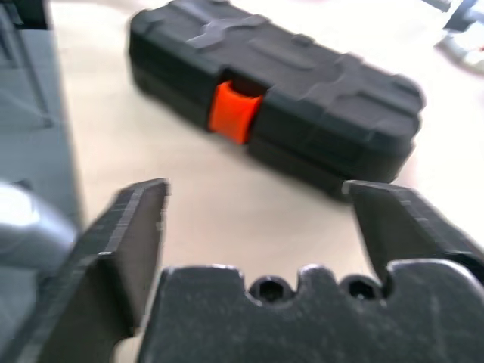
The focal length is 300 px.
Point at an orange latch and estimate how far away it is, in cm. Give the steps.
Pixel: (234, 110)
Edges: (212, 104), (252, 118)
Span in pixels = √((252 − 212)² + (118 − 104)²) = 42 px
Physical span ≈ 3.2 cm
Distance = focal length × physical span ÷ span in pixels = 300 × 3.2 ÷ 42 = 22.9 cm
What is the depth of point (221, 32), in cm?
24.4
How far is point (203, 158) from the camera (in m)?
0.225
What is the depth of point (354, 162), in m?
0.198
